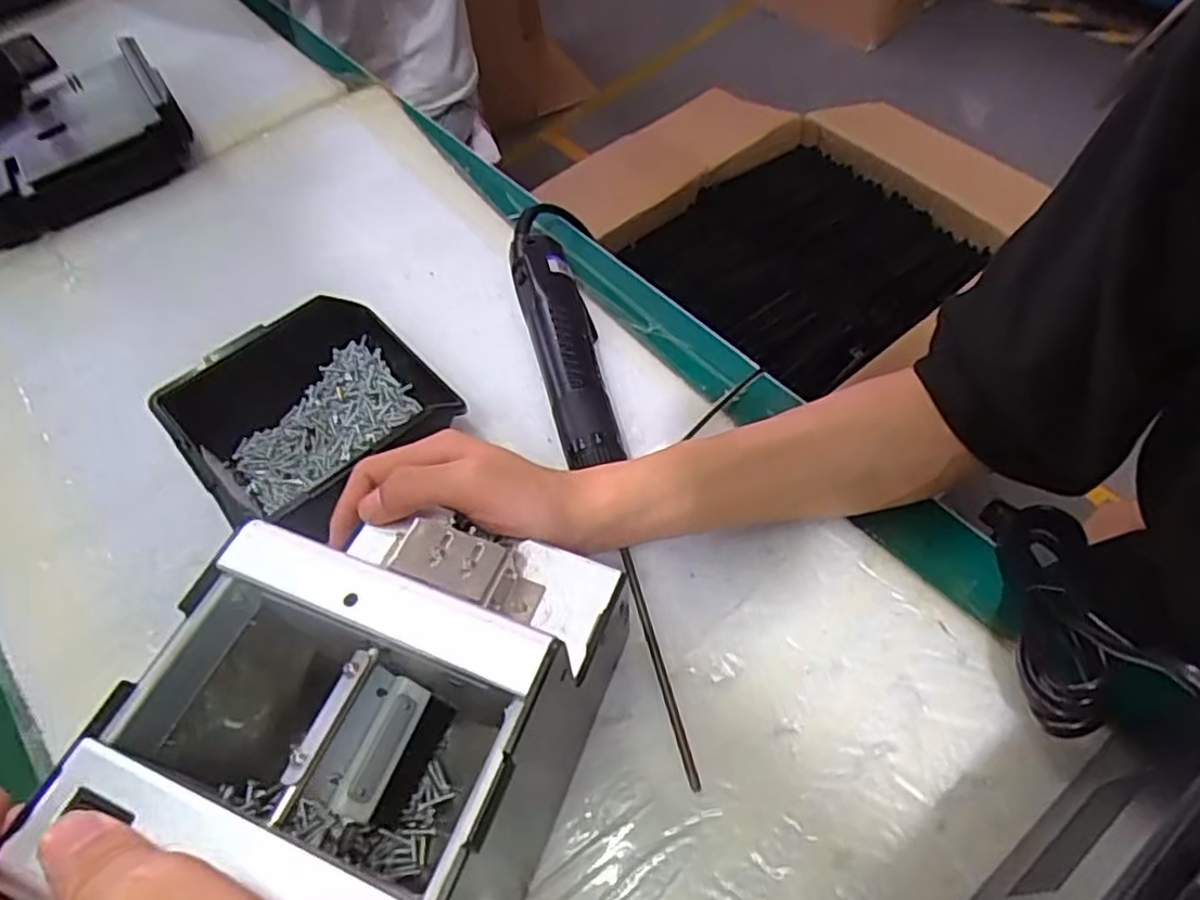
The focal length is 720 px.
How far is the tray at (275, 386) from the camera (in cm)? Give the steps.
Edges: (208, 493), (391, 330)
True size across the view ≈ 14.5 cm
Apparent size = sqrt((391 - 208)^2 + (493 - 330)^2) = 245 px
Depth = focal length * true size / apparent size = 720 * 14.5 / 245 = 42.6 cm
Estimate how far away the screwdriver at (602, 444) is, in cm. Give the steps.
Edges: (572, 214), (689, 783)
True size across the view ≈ 34.5 cm
Apparent size = sqrt((689 - 572)^2 + (783 - 214)^2) = 581 px
Depth = focal length * true size / apparent size = 720 * 34.5 / 581 = 42.8 cm
